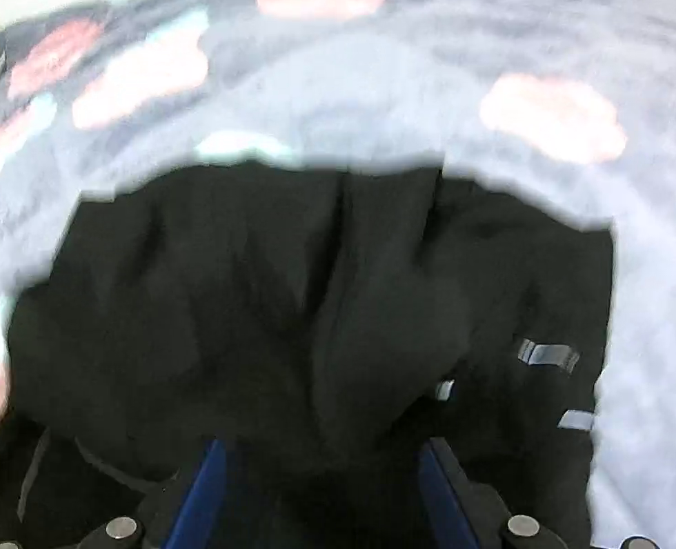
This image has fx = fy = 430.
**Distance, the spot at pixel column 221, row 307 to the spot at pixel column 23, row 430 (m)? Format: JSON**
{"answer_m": 0.209}

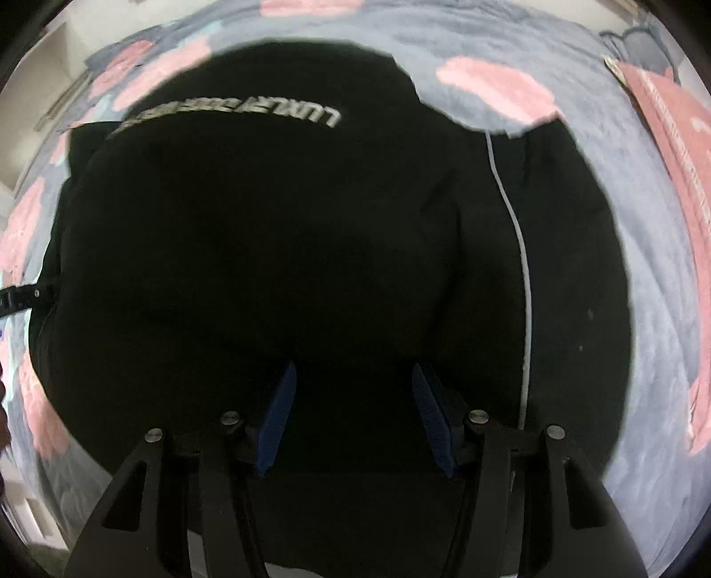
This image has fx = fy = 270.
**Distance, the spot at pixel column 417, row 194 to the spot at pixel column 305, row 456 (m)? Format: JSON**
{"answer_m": 0.146}

